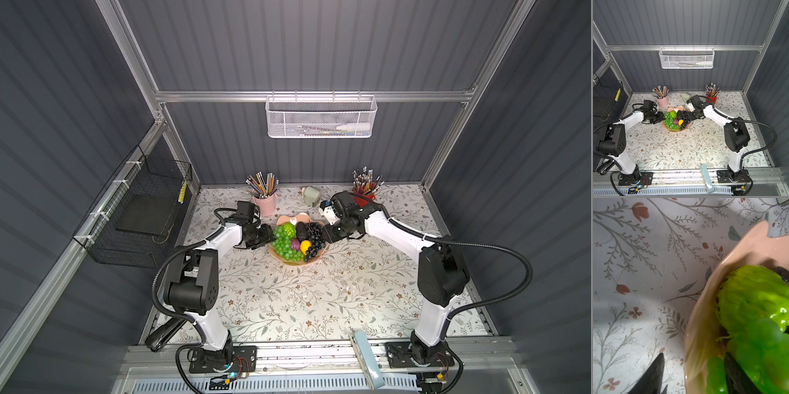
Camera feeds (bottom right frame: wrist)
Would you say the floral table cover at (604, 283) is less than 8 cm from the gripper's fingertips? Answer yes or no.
No
